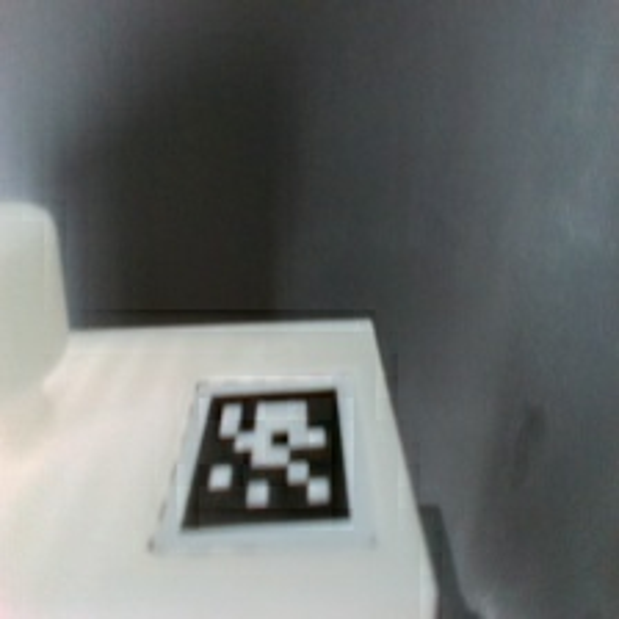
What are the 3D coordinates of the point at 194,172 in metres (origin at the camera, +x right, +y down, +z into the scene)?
(-0.030, -0.019, 0.109)

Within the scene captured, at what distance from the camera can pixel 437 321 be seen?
11.7 cm

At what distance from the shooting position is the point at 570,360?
0.119 meters

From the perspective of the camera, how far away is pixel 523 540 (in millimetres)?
130

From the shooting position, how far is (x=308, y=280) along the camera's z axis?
0.376 ft

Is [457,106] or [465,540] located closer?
[457,106]

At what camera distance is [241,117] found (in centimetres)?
10.7

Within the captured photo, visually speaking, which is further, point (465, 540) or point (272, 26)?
point (465, 540)

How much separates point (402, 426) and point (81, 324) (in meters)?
0.089

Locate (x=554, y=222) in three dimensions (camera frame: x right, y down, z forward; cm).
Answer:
(6.1, -1.2, 11.1)

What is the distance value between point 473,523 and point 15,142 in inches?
5.35

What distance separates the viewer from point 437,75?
0.105 meters

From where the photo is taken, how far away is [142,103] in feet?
0.347

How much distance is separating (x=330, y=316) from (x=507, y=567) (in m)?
0.070

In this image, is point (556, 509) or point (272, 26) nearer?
point (272, 26)

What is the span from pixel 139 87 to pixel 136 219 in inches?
0.74

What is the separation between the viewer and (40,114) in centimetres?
10.6

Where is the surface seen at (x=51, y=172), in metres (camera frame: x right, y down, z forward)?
(-0.065, -0.018, 0.109)

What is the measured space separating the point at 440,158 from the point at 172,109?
0.217 feet

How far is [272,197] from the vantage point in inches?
4.35
